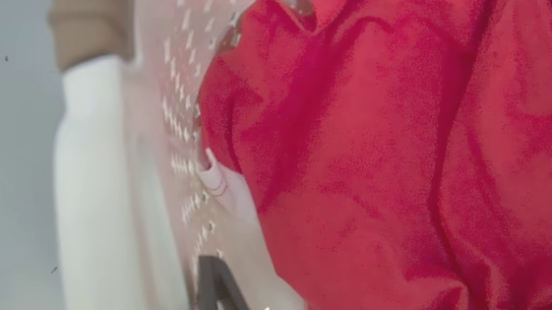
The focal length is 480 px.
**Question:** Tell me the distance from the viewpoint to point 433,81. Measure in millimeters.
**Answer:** Close to 175 millimeters.

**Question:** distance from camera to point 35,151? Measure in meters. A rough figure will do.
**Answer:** Roughly 0.18 meters.

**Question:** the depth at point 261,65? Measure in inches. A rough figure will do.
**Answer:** It's about 7 inches away.

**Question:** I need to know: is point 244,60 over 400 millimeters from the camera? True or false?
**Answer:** false

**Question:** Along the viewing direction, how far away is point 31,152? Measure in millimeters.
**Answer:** It's roughly 184 millimeters from the lens.

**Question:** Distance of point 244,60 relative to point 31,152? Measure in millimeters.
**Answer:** ~96 millimeters

